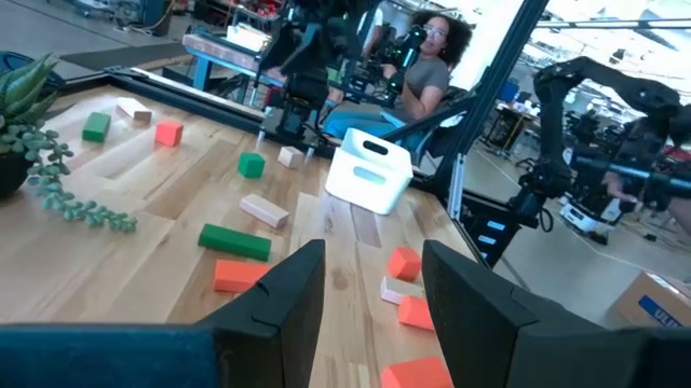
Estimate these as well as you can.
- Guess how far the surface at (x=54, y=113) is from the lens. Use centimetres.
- About 50.2 cm
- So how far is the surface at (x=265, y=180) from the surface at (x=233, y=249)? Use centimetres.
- About 20.3 cm
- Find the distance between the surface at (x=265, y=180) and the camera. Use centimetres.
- About 56.2 cm
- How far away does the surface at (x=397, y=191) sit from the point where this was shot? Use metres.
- About 0.585 m
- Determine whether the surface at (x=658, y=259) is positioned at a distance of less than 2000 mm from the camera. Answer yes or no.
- No
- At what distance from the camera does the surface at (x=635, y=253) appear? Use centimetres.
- About 398.8 cm
